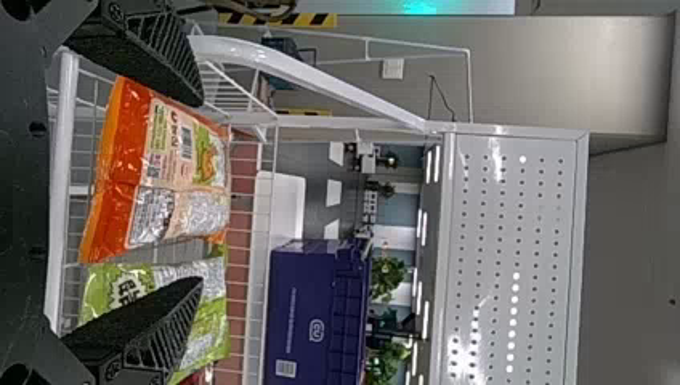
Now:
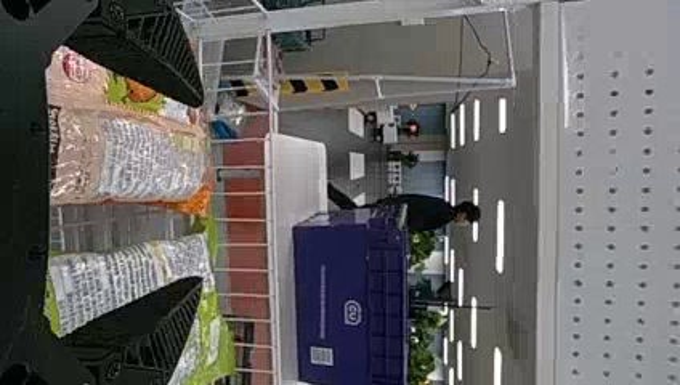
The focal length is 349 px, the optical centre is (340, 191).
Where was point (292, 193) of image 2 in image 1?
[273, 222]
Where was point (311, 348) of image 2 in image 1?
[277, 361]
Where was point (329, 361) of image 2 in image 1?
[292, 374]
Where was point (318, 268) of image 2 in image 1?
[289, 290]
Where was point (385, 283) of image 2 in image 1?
[347, 306]
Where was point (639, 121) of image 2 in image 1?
[495, 211]
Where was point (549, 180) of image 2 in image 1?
[444, 241]
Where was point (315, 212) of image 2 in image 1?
[291, 239]
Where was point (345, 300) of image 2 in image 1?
[311, 319]
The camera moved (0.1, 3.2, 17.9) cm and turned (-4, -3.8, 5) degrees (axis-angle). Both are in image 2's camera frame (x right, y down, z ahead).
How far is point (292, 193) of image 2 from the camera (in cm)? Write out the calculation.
Match in image 1: (273, 222)
Lens distortion: small
Corrected for the turn = (273, 222) rotated by (4, 3.8, -5) degrees = (299, 202)
Parallax in y = 202 - 193 = 9 px, too small to triangulate
Depth ≈ 105.7 cm
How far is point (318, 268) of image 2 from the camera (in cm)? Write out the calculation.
Match in image 1: (289, 290)
Lens distortion: small
Corrected for the turn = (289, 290) rotated by (4, 3.8, -5) degrees = (321, 267)
Parallax in x = 321 - 318 = 3 px, too small to triangulate
Depth ≈ 102.3 cm
